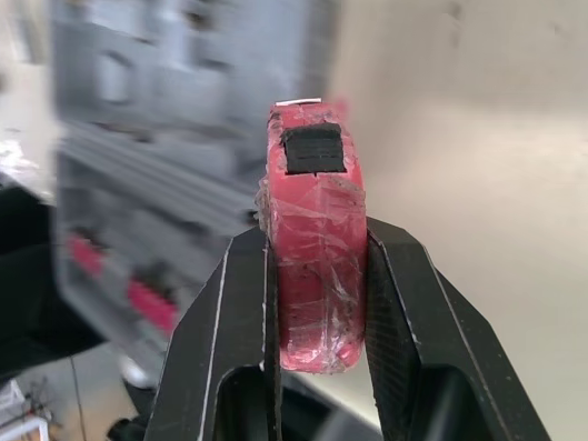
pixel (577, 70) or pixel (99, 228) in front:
Pixel (577, 70).
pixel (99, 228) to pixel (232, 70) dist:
148 millimetres.
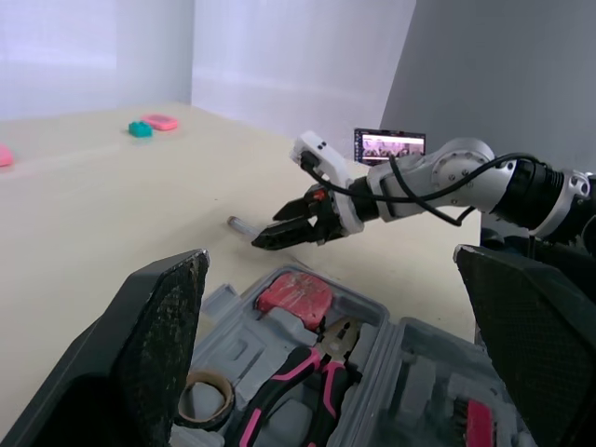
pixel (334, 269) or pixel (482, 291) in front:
Pixel (482, 291).
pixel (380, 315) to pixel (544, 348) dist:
266 millimetres.
